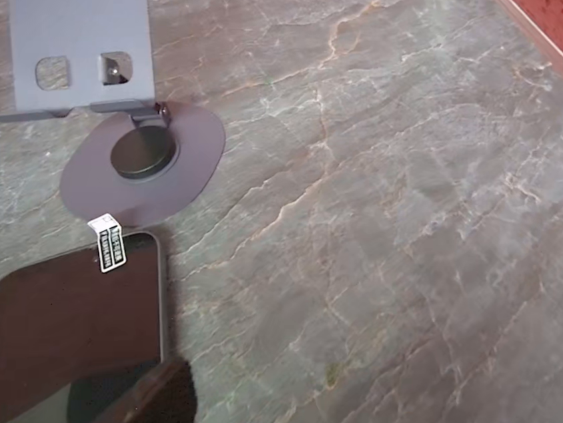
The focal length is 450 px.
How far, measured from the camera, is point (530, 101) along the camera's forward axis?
0.849 ft

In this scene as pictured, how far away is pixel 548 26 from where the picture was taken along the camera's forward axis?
1.136 ft

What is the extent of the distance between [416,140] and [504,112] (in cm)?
6.2

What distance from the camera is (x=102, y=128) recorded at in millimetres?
306

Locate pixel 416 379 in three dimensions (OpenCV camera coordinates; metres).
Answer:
(0.059, 0.066, 0.197)

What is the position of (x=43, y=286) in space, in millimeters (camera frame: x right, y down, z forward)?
(-99, 27, 244)

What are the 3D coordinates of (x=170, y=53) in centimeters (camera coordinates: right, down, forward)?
(-7.5, -10.6, 33.7)

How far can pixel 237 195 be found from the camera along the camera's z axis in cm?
26.4

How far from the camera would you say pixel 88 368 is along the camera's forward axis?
0.221m

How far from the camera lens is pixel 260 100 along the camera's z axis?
0.299m

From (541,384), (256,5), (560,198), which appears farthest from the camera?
(256,5)

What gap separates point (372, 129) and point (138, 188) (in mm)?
133

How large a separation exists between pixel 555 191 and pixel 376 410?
0.140m

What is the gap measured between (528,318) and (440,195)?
73 mm

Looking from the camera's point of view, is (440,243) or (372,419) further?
(440,243)

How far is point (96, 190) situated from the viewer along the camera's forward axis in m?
0.281

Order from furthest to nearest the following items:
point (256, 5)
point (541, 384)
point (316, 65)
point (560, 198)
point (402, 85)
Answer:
1. point (256, 5)
2. point (316, 65)
3. point (402, 85)
4. point (560, 198)
5. point (541, 384)

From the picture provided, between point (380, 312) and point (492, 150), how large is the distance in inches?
4.43

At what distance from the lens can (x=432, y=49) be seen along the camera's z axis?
0.979 feet

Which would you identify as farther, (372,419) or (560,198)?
(560,198)

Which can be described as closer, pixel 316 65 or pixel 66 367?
pixel 66 367

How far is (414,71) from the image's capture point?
29.0cm

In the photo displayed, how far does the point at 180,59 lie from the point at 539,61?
25.3cm
